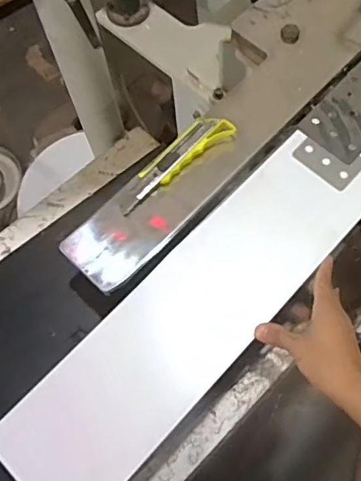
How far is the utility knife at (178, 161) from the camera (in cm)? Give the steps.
Edge pixels: (120, 205), (231, 122)
True size across the view ≈ 17.4 cm
Size in the image = sqrt((231 - 120)^2 + (205 - 122)^2) = 139 px
Focal length ≈ 520 px
Depth = focal length * true size / size in the image = 520 * 17.4 / 139 = 65.1 cm
